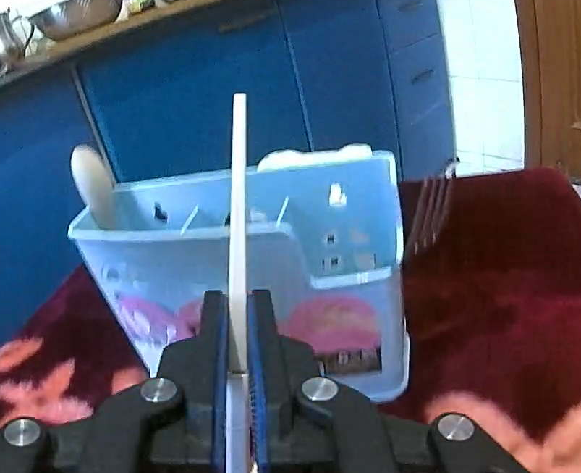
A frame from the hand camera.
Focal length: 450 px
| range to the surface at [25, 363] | 34.3cm |
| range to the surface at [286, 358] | 9.5cm |
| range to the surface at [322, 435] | 7.7cm |
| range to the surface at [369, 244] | 27.2cm |
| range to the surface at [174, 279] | 23.8cm |
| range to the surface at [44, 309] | 42.0cm |
